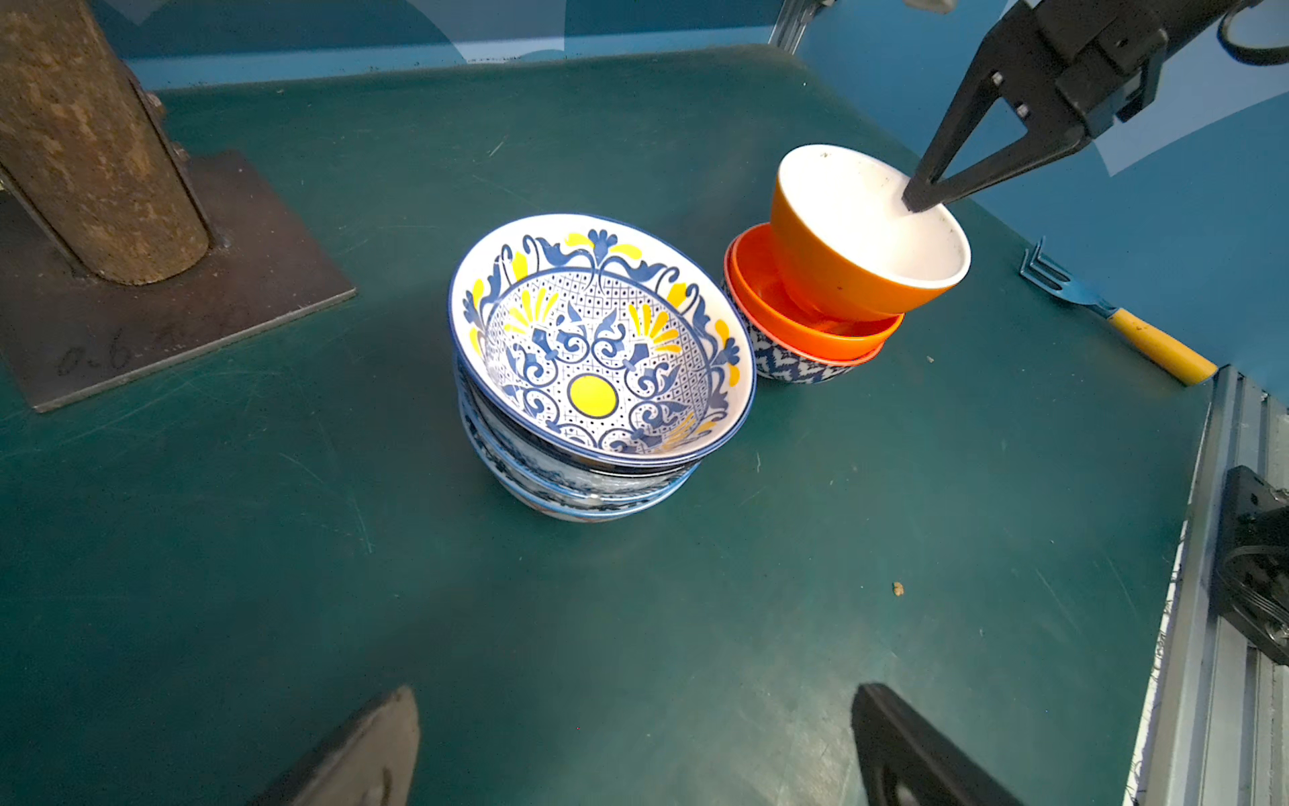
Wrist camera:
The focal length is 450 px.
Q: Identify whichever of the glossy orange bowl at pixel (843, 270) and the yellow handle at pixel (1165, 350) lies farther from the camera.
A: yellow handle
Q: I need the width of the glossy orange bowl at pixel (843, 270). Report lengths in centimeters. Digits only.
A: 11
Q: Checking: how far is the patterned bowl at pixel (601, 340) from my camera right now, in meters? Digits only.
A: 0.22
